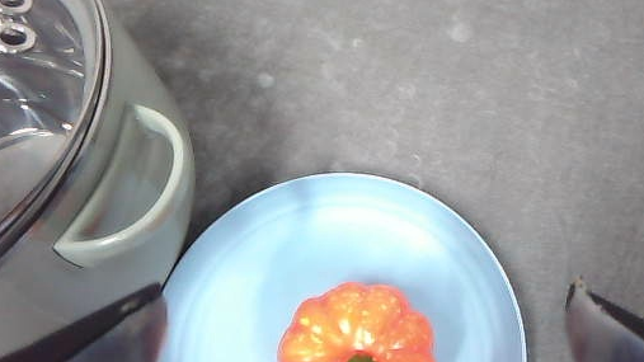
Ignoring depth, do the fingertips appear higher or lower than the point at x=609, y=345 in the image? The fingertips are higher in the image.
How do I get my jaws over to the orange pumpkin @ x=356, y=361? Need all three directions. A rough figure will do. To get to the orange pumpkin @ x=356, y=361: 0.01m to the left, 0.10m down and 0.10m forward.
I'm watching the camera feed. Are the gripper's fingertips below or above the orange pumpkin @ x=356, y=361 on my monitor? In the picture, the gripper's fingertips are above the orange pumpkin @ x=356, y=361.
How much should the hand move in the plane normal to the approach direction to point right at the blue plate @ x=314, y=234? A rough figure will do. In the end effector's frame, pointing the fingers straight at the blue plate @ x=314, y=234 calls for a shift of 0.03m to the left and 0.08m down.
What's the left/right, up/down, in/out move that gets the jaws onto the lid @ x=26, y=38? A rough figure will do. 0.19m to the left, 0.04m up and 0.21m forward in the hand's frame.
